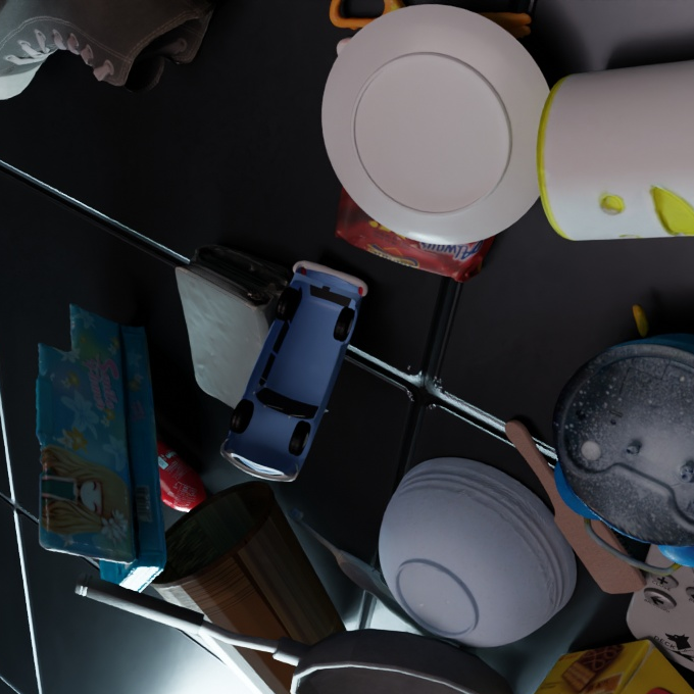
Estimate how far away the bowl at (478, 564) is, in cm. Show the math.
Opposite edges: (378, 551), (573, 553)
Physical span across the view ≈ 14.3 cm
Span in pixels = √((573 − 378)² + (553 − 551)²) = 195 px
Focal length ≈ 940 px
Depth = focal length × physical span / span in pixels = 940 × 14.3 / 195 = 68.9 cm
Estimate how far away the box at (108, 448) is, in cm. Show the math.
Opposite edges: (95, 315), (104, 580)
Physical span across the view ≈ 22.1 cm
Span in pixels = √((104 − 95)² + (580 − 315)²) = 265 px
Depth = focal length × physical span / span in pixels = 940 × 22.1 / 265 = 78.4 cm
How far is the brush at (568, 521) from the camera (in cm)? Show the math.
Opposite edges: (506, 422), (629, 592)
Physical span across the view ≈ 14.1 cm
Span in pixels = √((629 − 506)² + (592 − 422)²) = 210 px
Depth = focal length × physical span / span in pixels = 940 × 14.1 / 210 = 63.1 cm
